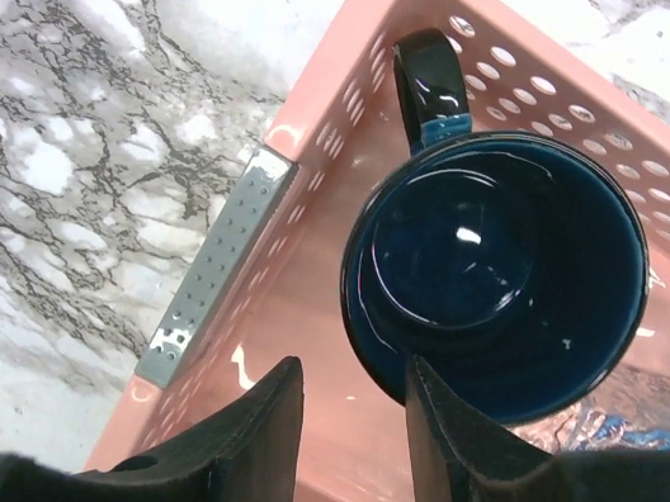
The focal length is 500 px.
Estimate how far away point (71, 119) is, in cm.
21.1
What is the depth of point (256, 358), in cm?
23.6
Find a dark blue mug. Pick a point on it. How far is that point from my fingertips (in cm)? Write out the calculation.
Where the fingertips would meet: at (353, 366), depth ≈ 14.9 cm
Dark blue mug: at (494, 265), depth ≈ 19.9 cm
Forward = object depth - fingertip depth = 19.9 - 14.9 = 5.0 cm
Right of the fingertips ≈ 5.4 cm
Down from the fingertips ≈ -3.4 cm
Distance = √(forward² + right² + down²) = √(5.0² + 5.4² + (-3.4)²) = 8.1 cm
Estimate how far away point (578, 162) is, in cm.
13.5
